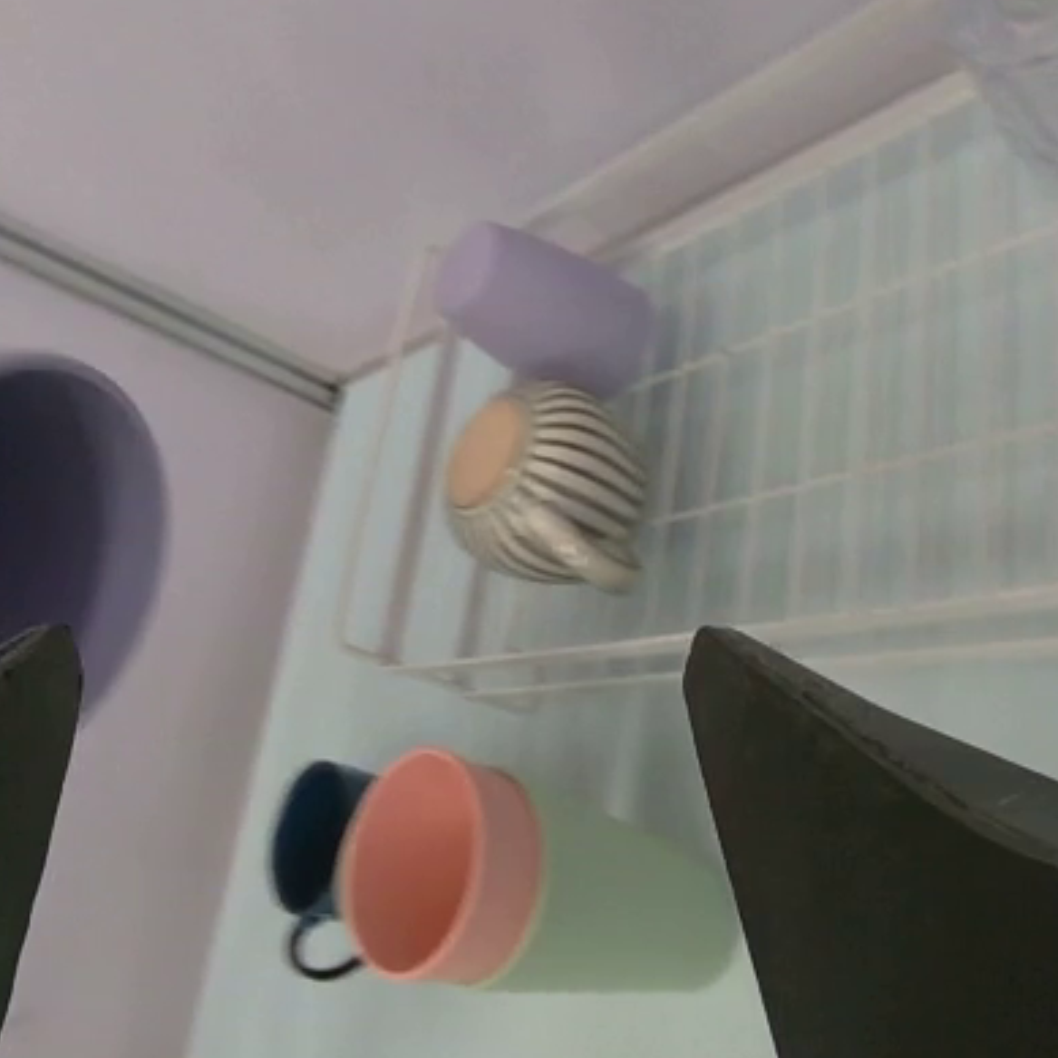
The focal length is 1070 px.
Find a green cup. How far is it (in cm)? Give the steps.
Pixel: (635, 915)
Edges: (600, 992), (635, 829)
Size in pixels = sqrt((635 - 600)^2 + (992 - 829)^2) = 167 px
Actual size: about 6.5 cm
Distance from the camera = focal length * actual size / size in pixels = 1070 * 6.5 / 167 = 41.6 cm
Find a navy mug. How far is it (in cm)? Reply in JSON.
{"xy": [319, 800], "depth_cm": 65.2}
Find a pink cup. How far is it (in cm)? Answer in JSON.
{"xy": [441, 855], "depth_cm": 45.1}
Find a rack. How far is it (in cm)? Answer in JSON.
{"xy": [931, 412], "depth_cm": 46.3}
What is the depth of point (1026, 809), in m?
0.082
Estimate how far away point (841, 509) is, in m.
0.486
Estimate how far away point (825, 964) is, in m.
0.105
